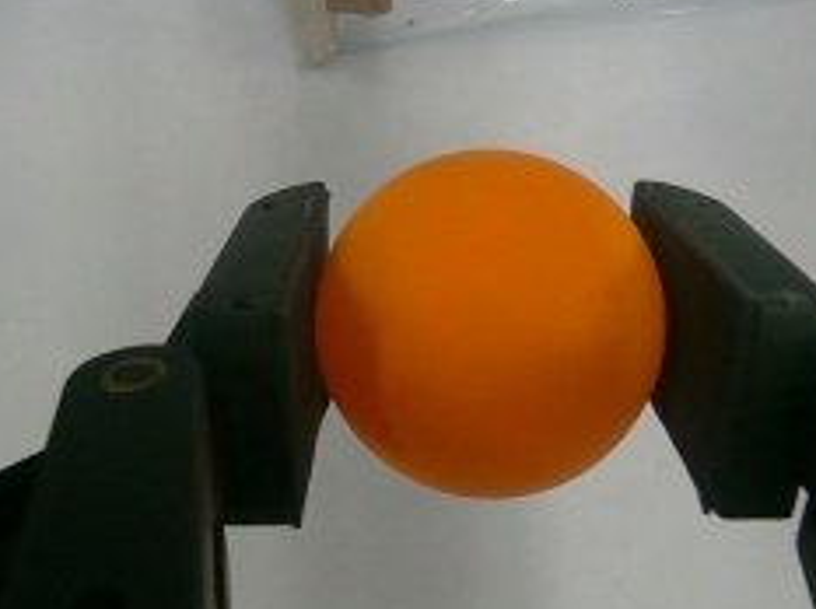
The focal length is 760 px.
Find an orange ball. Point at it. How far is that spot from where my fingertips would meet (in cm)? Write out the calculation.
Where the fingertips would meet: pixel (486, 306), depth ≈ 11.2 cm
Orange ball: pixel (492, 295), depth ≈ 8.4 cm
Ahead = object depth − fingertip depth = 8.4 − 11.2 = -2.8 cm
Right of the fingertips ≈ -0.2 cm
Down from the fingertips ≈ -0.3 cm
Straight-line distance = √(ahead² + right² + down²) = √((-2.8)² + (-0.2)² + (-0.3)²) = 2.8 cm
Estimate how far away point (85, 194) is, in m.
0.241
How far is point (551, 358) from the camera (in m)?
0.082
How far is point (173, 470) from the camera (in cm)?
6.1
